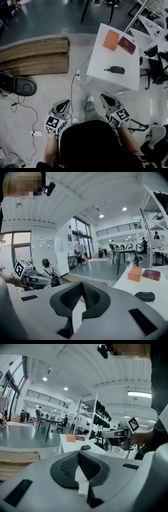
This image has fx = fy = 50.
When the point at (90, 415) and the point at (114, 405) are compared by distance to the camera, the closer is the point at (90, 415).
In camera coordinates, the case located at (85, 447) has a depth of 0.6 meters.
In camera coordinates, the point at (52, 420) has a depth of 1.5 meters.
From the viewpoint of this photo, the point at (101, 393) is 2.4 meters away.
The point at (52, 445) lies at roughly 1.3 meters from the camera.
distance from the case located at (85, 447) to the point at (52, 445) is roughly 1.2 meters
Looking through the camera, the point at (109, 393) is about 2.2 meters away.
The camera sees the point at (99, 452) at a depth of 0.7 meters.
